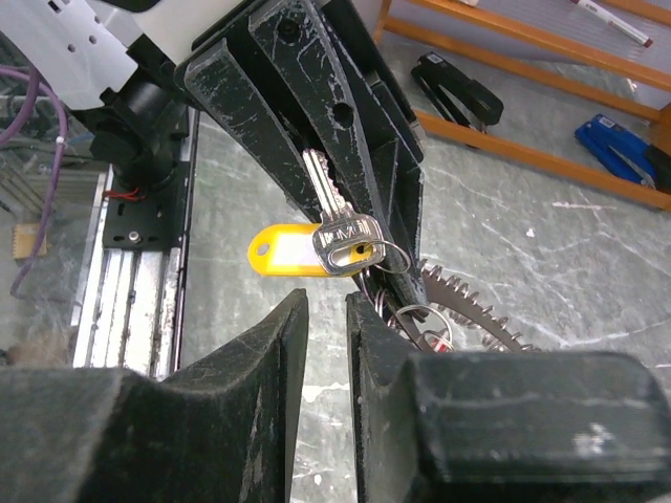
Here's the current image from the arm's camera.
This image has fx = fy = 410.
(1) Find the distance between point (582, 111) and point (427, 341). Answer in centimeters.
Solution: Measured point to point, point (582, 111) and point (427, 341) are 67.3 cm apart.
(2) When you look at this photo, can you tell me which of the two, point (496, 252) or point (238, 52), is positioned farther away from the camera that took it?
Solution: Of the pair point (496, 252) and point (238, 52), the one farther out is point (496, 252).
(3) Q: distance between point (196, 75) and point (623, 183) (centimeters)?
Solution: Going straight from point (196, 75) to point (623, 183) covers 62.5 cm.
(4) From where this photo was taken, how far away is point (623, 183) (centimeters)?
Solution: The picture puts point (623, 183) at a depth of 57.9 cm.
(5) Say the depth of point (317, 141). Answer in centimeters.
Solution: From where the picture was taken, point (317, 141) is about 16.2 cm away.
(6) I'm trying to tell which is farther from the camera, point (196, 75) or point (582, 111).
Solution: Of the pair point (196, 75) and point (582, 111), the one farther out is point (582, 111).
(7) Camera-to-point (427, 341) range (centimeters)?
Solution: The distance from the camera to point (427, 341) comes out to 14.8 cm.
